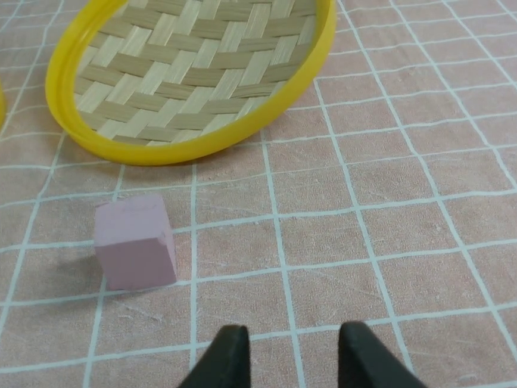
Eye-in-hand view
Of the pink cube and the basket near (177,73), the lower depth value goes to the pink cube.
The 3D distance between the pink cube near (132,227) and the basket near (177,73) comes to 19.4 centimetres.
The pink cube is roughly 3.7 centimetres across.
